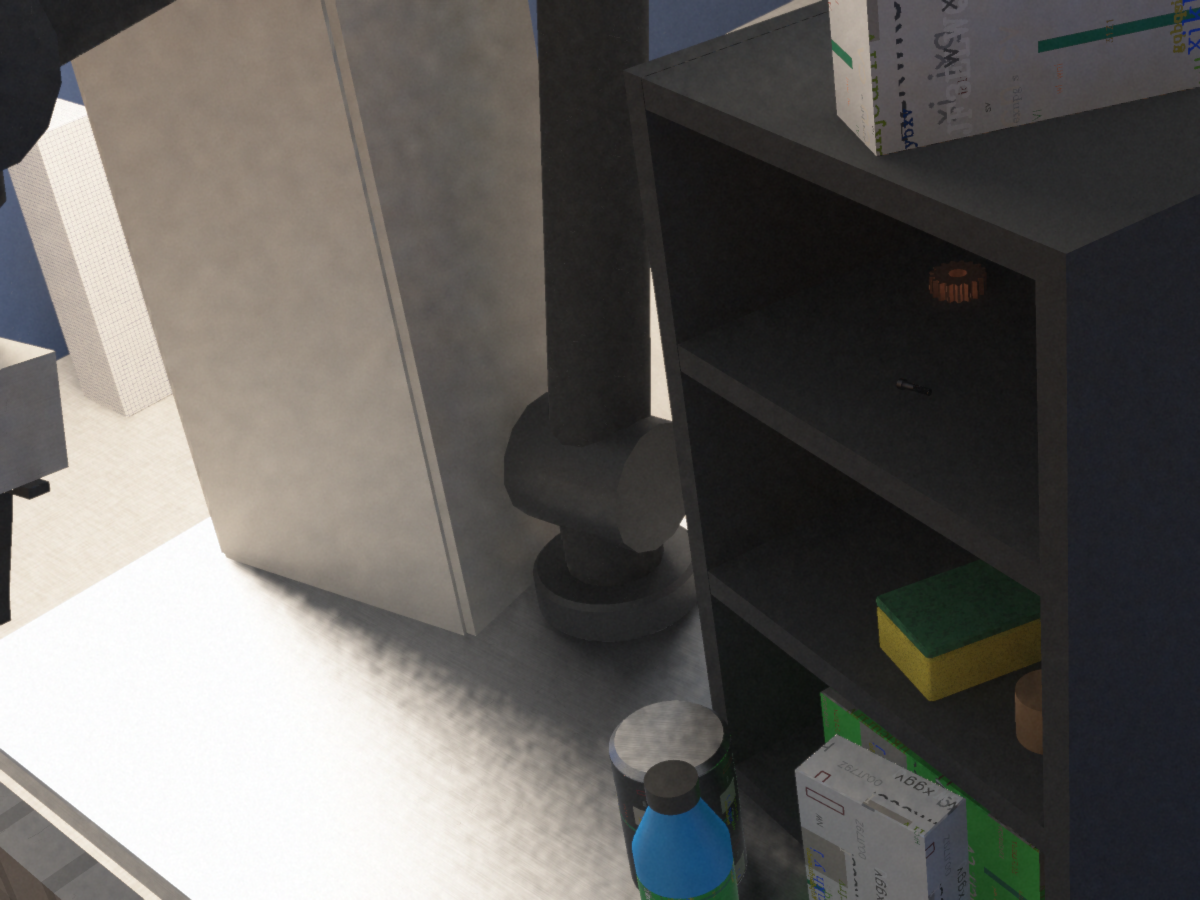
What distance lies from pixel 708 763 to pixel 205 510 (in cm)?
240.0

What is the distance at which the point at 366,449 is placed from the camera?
4.352 feet

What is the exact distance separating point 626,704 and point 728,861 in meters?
0.294

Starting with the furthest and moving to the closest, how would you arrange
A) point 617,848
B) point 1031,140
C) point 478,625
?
1. point 478,625
2. point 617,848
3. point 1031,140

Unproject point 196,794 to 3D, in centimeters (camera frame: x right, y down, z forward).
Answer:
(-28.4, 24.3, 126.1)

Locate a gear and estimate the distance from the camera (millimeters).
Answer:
(958, 281), 1012 millimeters

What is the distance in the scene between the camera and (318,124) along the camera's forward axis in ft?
3.858

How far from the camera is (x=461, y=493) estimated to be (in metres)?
1.322

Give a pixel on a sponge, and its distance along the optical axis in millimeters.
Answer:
(960, 628), 961 millimeters

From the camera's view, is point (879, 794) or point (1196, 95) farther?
point (879, 794)

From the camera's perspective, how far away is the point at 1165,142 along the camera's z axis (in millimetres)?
776

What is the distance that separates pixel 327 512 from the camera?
4.583 feet

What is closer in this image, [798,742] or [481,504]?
[798,742]

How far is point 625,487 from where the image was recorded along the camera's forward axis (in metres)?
1.272

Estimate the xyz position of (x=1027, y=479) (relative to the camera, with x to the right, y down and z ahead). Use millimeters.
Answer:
(204, 14, 854)

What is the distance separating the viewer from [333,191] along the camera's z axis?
120.1 centimetres

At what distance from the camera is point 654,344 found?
3.150m

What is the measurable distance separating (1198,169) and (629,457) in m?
0.581

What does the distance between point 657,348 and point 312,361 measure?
6.132ft
